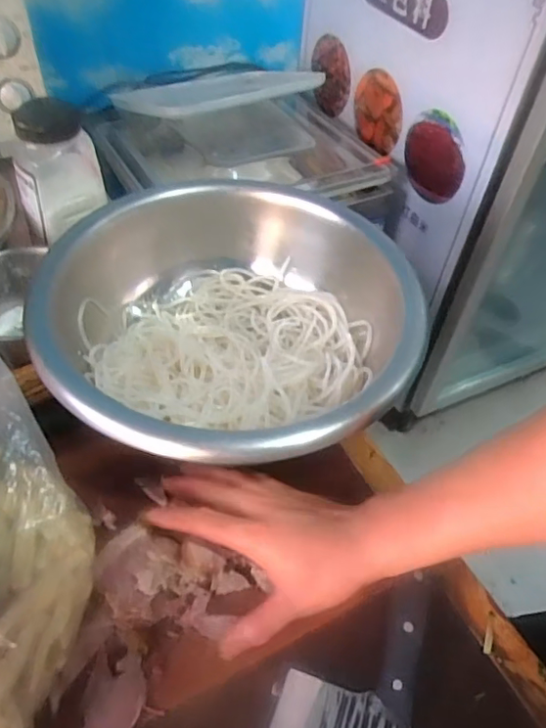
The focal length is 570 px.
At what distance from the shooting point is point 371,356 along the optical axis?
58.6 cm

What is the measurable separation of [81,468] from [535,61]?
0.91 m

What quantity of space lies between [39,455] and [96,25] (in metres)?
1.02

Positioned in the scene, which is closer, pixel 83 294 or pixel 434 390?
pixel 83 294

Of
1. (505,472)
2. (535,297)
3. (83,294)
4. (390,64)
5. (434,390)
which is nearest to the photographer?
(505,472)

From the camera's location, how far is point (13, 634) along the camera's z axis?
379 mm

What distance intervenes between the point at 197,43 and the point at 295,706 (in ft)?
4.30

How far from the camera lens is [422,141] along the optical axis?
3.474 ft

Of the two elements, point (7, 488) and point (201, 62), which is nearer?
point (7, 488)

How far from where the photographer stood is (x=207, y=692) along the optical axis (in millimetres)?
411

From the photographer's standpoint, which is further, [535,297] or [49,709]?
[535,297]

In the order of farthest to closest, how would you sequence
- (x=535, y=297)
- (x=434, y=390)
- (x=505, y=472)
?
(x=535, y=297)
(x=434, y=390)
(x=505, y=472)

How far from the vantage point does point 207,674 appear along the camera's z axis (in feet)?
1.37

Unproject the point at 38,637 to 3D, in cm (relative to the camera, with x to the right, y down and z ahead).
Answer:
(-15.9, 18.6, 39.0)

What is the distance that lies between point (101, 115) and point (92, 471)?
0.86 metres

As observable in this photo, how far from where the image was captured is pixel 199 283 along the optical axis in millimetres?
656

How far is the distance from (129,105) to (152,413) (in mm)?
936

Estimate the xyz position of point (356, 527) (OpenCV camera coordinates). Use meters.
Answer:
(0.061, 0.120, 0.419)

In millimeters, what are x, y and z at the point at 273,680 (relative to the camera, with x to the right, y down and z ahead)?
(0, 231, 419)

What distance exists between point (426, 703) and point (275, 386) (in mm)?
279

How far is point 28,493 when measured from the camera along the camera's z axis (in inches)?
16.57

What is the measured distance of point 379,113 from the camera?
1.20 meters

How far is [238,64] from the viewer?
138.7 cm
